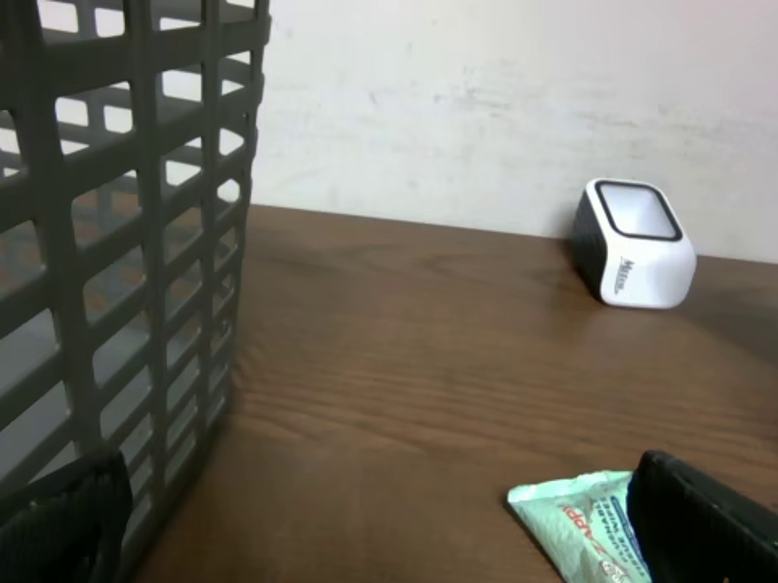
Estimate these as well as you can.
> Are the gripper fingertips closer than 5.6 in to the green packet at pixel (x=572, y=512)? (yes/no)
no
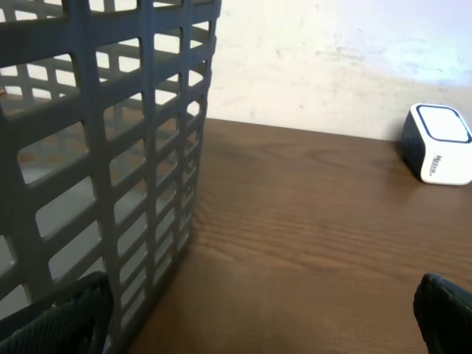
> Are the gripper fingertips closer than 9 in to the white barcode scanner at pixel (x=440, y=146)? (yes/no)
no
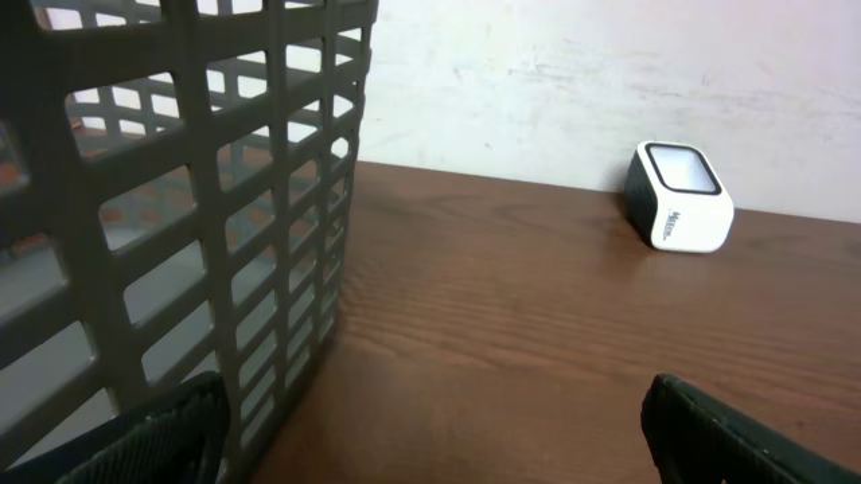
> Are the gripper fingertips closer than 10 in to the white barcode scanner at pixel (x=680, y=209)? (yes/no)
no
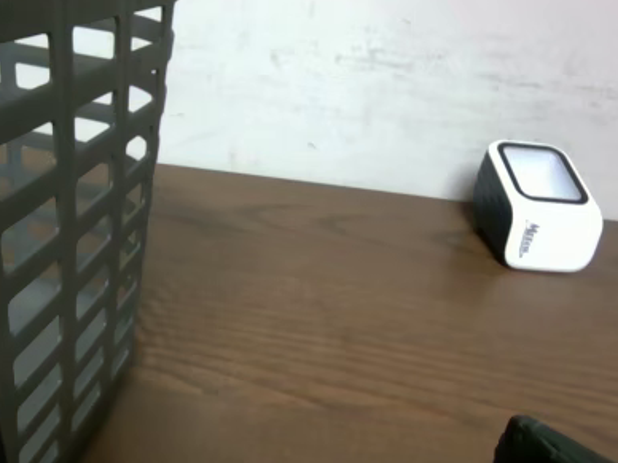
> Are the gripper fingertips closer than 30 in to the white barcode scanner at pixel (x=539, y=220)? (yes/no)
yes
